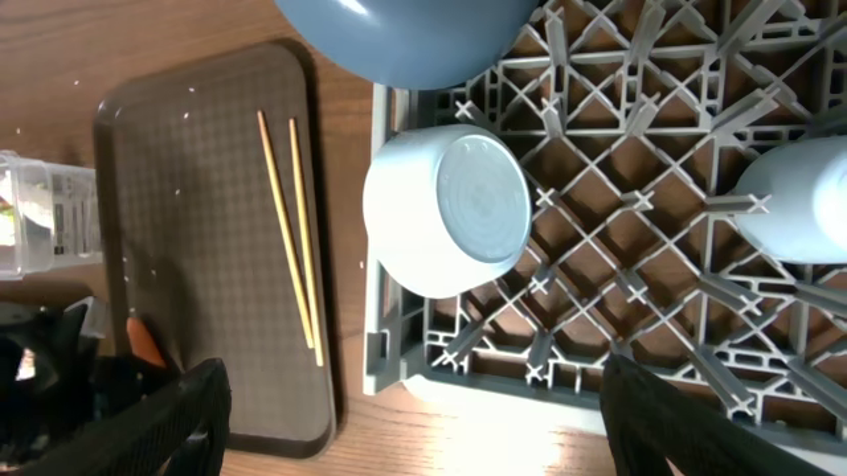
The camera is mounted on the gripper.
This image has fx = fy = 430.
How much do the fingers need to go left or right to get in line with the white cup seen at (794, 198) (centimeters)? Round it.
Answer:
Right 19 centimetres.
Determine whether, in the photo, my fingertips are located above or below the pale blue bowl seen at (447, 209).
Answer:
Below.
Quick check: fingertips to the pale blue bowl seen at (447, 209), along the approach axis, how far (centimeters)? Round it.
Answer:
16 centimetres.
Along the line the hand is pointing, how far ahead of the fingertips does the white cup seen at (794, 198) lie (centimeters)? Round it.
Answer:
14 centimetres.
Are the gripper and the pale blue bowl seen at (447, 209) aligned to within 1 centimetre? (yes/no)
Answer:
No.
